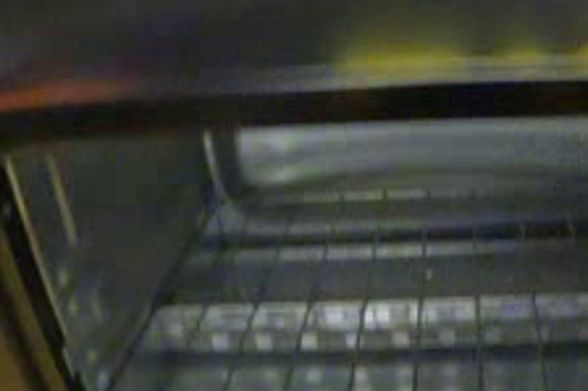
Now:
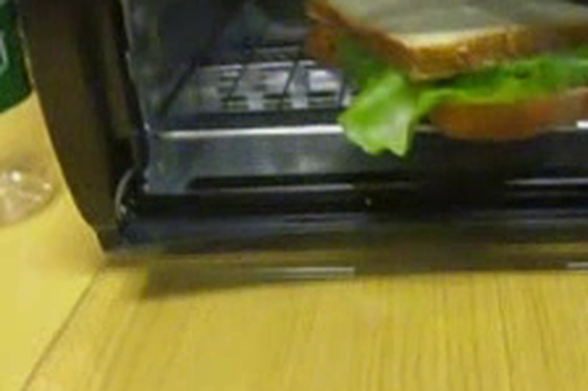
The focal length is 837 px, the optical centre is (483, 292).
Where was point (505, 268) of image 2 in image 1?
out of view
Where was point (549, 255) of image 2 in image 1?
out of view
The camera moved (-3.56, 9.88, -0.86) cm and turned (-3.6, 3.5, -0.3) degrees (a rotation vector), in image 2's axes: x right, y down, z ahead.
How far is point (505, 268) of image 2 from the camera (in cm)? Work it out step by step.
Match in image 1: out of view, so can't triangulate
Estimated depth ≈ 31.4 cm
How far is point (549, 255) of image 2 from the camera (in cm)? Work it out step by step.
Match in image 1: out of view, so can't triangulate
Estimated depth ≈ 32.1 cm
